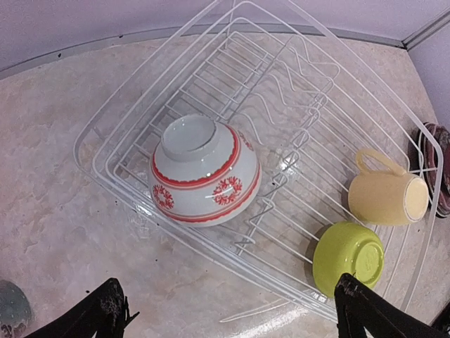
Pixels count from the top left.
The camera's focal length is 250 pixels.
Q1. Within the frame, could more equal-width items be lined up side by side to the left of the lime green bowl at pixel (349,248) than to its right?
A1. Yes

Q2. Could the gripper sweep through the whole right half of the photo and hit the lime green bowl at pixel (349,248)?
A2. Yes

